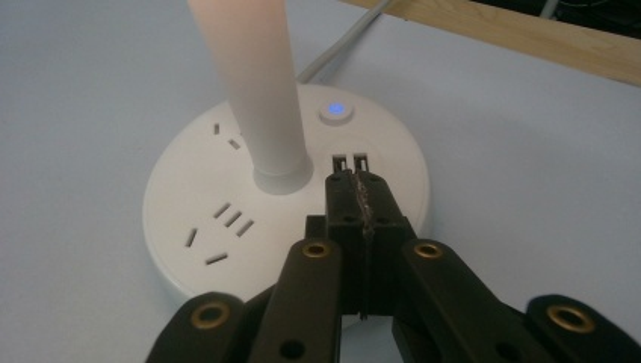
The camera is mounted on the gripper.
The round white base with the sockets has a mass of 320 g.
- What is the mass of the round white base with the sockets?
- 320 g
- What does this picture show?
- A black robotic gripper reaches over a round white base with power sockets, USB ports and an upright post, on a pale surface.
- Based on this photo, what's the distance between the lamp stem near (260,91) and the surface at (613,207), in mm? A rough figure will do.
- approx. 164 mm
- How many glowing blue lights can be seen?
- One
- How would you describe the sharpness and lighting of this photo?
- The photo is slightly soft and evenly but rather dimly lit.
